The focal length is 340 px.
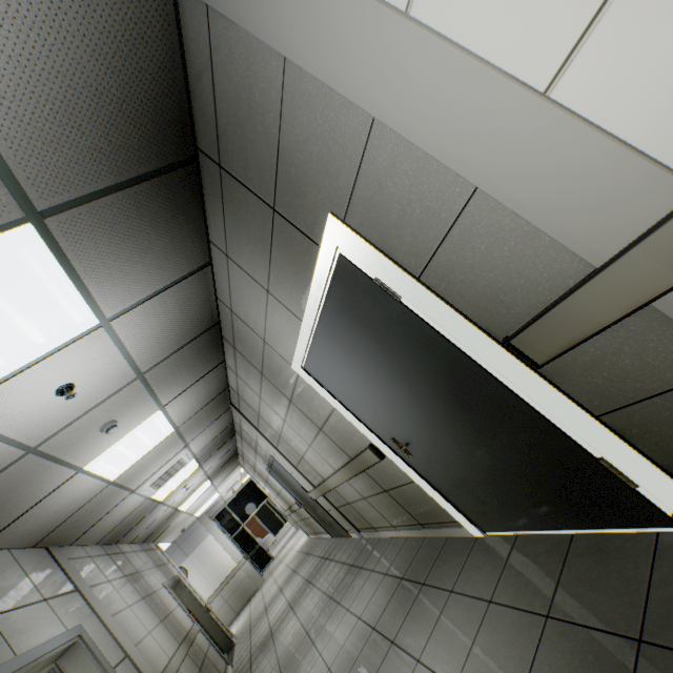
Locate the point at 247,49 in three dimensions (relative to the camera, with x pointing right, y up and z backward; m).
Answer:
(-0.40, 1.28, -1.50)

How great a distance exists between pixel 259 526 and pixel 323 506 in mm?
24383

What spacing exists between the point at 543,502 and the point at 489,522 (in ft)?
2.35

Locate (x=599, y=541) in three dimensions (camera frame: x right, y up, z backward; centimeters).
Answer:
(143, -111, -183)

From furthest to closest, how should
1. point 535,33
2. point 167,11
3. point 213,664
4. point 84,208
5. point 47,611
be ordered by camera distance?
point 213,664
point 47,611
point 84,208
point 167,11
point 535,33

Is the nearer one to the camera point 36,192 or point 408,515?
point 36,192

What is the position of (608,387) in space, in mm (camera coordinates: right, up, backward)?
(1085, -204, -1343)

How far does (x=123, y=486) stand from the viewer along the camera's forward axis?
5.00 m

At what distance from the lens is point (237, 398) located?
5766 mm

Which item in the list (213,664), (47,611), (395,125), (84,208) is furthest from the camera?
(213,664)

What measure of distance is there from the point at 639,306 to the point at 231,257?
8.45 ft

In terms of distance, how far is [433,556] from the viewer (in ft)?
10.6

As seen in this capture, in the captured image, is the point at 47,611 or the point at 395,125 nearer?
the point at 395,125

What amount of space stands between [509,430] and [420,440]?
0.81 meters

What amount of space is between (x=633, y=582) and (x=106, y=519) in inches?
258

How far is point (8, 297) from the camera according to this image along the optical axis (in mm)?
1889

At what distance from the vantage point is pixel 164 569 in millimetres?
8148

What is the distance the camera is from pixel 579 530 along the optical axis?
6.46 ft

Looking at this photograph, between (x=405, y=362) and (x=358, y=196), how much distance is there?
101 centimetres

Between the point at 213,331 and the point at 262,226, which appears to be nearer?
the point at 262,226

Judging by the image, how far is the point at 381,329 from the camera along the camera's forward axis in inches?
80.4

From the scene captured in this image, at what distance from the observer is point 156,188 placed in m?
2.14

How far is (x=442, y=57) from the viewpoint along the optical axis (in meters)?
1.03
